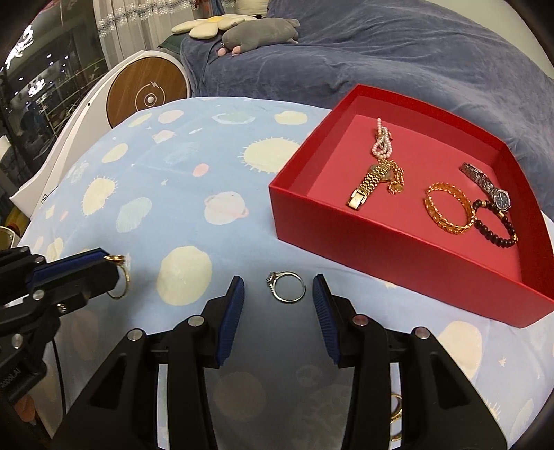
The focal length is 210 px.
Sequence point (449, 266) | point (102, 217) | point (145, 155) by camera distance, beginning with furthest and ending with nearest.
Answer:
point (145, 155) → point (102, 217) → point (449, 266)

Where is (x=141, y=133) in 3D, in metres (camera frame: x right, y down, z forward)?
(-0.227, -0.153, 0.280)

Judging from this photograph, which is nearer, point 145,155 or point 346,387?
point 346,387

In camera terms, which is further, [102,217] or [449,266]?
[102,217]

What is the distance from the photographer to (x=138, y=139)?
270mm

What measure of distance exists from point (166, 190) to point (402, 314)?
228mm

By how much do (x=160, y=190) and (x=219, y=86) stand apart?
35.84 inches

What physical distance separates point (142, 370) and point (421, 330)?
0.104 m

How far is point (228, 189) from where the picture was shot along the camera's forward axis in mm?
184

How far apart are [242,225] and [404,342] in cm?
13.0

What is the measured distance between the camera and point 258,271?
0.134 metres

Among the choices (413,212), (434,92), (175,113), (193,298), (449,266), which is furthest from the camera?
(434,92)

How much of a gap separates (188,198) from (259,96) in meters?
0.790

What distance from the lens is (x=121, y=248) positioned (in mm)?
154

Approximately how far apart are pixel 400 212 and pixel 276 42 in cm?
113.7

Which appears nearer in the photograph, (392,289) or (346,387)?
(346,387)

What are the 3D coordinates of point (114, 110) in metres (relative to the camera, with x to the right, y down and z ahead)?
(-0.709, -0.497, 0.622)

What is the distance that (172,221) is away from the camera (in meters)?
0.167

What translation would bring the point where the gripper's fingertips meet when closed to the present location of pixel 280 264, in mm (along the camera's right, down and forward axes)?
(1, -10, 7)

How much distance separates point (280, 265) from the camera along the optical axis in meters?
0.136

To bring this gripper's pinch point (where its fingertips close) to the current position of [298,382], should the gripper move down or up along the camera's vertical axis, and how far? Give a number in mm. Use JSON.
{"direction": "down", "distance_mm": 48}

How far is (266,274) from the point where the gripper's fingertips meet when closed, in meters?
0.010

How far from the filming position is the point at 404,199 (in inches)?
6.32

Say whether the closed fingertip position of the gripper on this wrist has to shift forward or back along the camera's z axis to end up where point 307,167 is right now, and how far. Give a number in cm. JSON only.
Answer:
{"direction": "forward", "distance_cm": 2.3}

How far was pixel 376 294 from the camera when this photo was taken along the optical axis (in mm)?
116

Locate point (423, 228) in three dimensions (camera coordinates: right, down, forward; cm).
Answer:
(11.7, 0.4, 14.1)

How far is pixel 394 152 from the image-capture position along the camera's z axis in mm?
202
